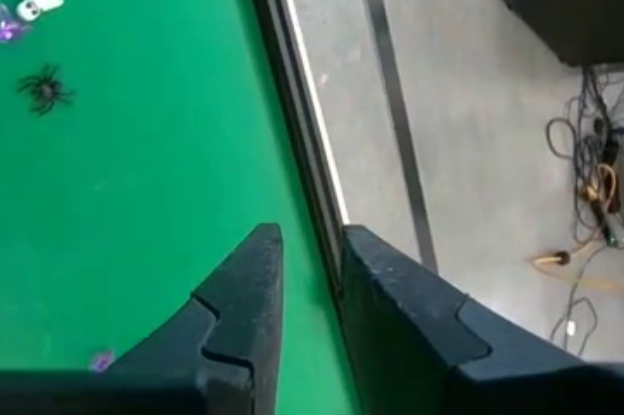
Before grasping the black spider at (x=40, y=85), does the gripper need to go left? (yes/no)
yes
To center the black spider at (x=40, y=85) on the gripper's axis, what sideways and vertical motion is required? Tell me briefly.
Shift 154 mm left and 23 mm down.
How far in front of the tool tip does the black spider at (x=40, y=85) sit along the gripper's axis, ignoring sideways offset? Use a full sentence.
The gripper's remaining advance to be level with the black spider at (x=40, y=85) is 246 mm.
